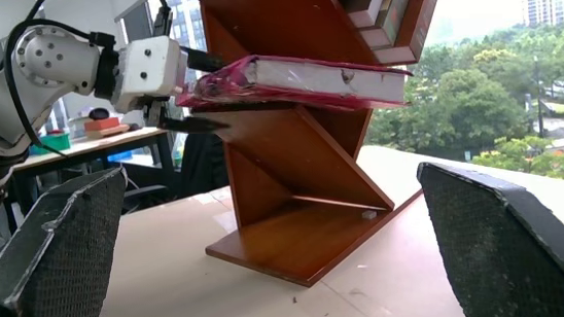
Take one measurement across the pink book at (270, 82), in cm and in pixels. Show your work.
Real span ≈ 17.0 cm
Edge pixels: (197, 81), (405, 84)
Apparent span = √((405 − 197)² + (84 − 81)²) = 208 px
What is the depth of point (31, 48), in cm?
33.8
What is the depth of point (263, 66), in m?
0.280
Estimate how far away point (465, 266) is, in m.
0.080
